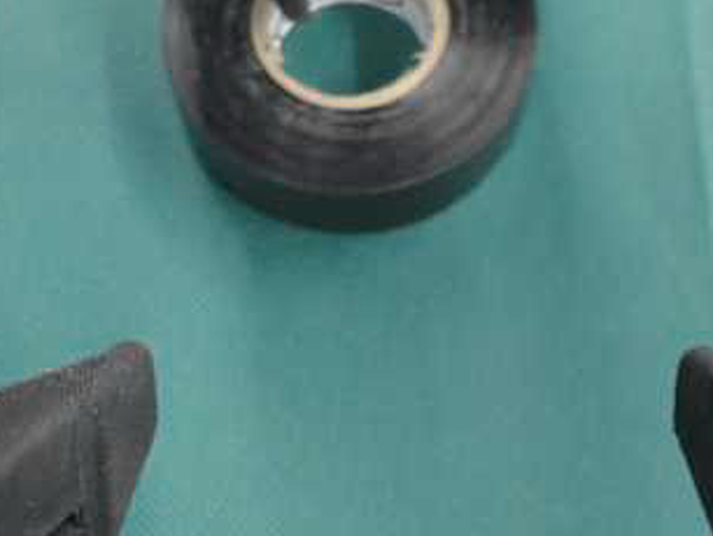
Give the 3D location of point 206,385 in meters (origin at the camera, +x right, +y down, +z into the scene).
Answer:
(-0.027, 0.021, 0.268)

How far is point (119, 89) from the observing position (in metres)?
0.291

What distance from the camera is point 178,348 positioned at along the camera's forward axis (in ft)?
0.888

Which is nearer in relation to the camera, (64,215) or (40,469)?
(40,469)

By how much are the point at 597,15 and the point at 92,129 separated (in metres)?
0.103

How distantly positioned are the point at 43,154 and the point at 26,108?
0.011 m

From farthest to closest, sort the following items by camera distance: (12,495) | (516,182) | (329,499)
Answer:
(516,182) → (329,499) → (12,495)

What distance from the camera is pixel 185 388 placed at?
268mm

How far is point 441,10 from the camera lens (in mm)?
279

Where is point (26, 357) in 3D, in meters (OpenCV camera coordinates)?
(-0.060, 0.016, 0.269)

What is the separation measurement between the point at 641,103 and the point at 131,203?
101 millimetres

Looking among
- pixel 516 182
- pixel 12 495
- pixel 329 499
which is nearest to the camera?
pixel 12 495

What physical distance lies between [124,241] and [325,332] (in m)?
0.042

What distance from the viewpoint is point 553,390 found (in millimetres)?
268

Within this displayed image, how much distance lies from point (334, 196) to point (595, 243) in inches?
2.04

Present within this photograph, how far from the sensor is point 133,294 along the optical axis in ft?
0.901

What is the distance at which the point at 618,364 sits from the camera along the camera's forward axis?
0.270 meters

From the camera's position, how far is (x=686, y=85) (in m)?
0.293

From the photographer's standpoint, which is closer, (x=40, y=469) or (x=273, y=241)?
(x=40, y=469)

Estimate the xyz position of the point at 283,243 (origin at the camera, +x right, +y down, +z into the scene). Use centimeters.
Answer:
(-1.4, -0.5, 27.9)

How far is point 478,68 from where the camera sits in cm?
27.4
